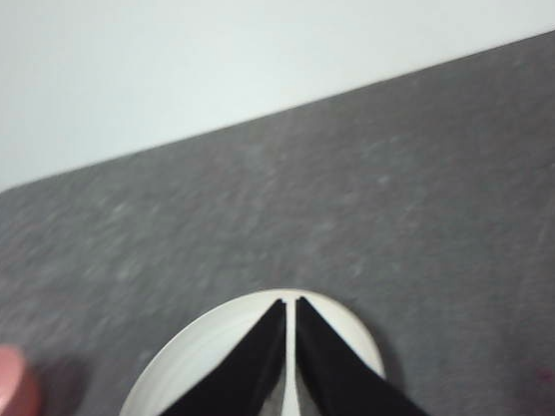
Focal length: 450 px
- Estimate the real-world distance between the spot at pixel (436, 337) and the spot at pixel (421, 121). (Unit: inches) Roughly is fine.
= 13
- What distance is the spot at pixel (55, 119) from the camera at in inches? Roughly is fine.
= 32
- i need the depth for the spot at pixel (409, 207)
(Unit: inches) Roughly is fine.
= 17
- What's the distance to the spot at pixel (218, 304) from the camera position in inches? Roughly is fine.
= 17
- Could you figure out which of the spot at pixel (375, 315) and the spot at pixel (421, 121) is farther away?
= spot at pixel (421, 121)
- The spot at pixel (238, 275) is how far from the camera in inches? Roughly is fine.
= 18
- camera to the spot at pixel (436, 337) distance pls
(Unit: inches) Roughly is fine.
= 13
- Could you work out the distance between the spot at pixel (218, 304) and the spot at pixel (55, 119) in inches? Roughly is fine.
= 22
